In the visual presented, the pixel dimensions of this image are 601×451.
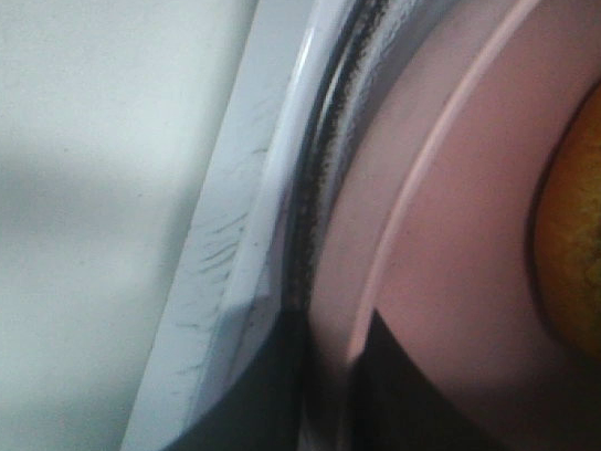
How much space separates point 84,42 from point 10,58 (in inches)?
0.69

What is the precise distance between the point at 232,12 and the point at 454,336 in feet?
0.369

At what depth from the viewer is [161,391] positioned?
0.145 m

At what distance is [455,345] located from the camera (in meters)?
0.155

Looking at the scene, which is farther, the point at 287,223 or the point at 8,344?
the point at 8,344

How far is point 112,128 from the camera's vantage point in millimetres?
152

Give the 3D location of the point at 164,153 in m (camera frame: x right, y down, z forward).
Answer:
(-0.040, -0.021, 0.161)

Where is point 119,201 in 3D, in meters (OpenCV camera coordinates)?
(-0.051, -0.007, 0.159)

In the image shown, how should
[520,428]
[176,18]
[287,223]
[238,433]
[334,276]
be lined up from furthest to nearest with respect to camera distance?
[520,428] > [176,18] > [287,223] > [334,276] > [238,433]

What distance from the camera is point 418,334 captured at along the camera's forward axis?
14.4cm

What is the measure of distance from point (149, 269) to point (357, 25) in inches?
3.75

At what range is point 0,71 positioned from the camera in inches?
5.29

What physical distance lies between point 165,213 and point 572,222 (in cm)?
11.7

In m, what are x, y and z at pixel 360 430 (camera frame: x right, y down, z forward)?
(0.010, 0.032, 0.089)

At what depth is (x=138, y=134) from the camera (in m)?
0.156

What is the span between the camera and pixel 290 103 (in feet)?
0.405

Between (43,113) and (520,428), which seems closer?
(43,113)

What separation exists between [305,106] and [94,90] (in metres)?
0.060

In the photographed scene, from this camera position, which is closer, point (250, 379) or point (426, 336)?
point (250, 379)

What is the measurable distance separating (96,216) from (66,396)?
0.181ft

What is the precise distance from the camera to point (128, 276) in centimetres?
16.7

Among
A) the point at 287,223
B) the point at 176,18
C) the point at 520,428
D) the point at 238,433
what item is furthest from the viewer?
the point at 520,428

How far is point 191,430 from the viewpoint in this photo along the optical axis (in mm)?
74
